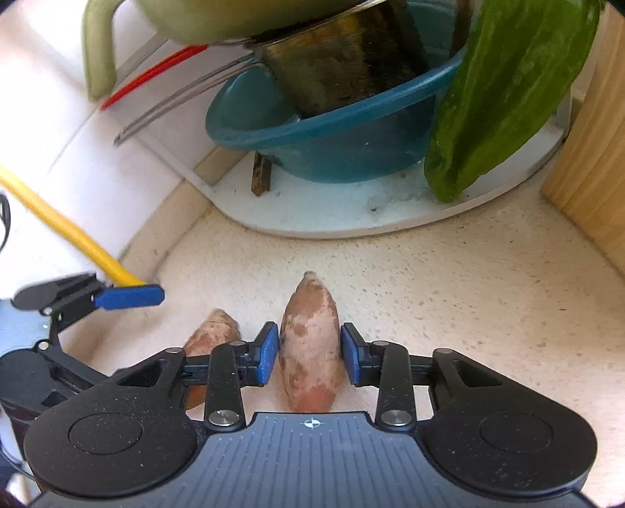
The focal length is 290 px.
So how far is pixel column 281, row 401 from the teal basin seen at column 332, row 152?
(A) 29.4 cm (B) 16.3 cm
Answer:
B
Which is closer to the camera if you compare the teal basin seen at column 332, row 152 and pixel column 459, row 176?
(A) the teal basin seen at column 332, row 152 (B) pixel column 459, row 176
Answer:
B
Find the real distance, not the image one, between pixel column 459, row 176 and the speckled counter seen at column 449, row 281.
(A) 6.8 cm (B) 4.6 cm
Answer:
A
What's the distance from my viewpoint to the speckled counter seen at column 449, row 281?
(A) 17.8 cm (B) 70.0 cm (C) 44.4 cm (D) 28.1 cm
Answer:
A
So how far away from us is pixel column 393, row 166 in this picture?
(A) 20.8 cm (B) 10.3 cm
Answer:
A
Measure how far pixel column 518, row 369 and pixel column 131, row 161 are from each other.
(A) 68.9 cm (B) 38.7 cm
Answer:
B
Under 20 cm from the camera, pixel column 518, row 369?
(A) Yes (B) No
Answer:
A
